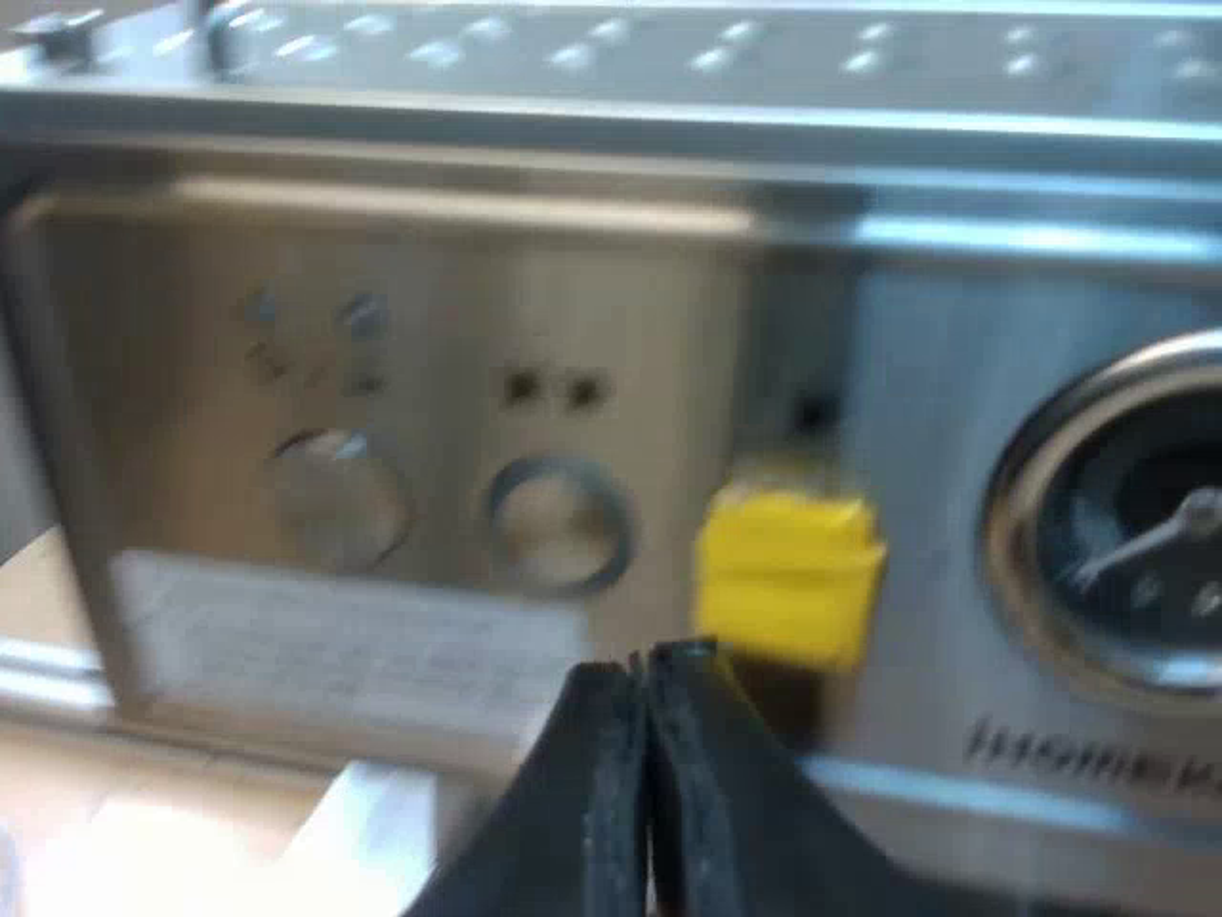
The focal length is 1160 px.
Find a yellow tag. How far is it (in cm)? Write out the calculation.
Position in the image: (787, 574)
Endpoints: (696, 569), (877, 589)
Span in pixels = √((877 − 696)² + (589 − 569)²) = 182 px
Physical span ≈ 2.2 cm
Distance = focal length × physical span / span in pixels = 1160 × 2.2 / 182 = 14.0 cm
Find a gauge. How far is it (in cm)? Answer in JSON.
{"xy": [1127, 535], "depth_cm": 13.4}
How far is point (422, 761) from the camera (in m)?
0.176
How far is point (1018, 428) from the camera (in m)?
0.130
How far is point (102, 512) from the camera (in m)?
0.167
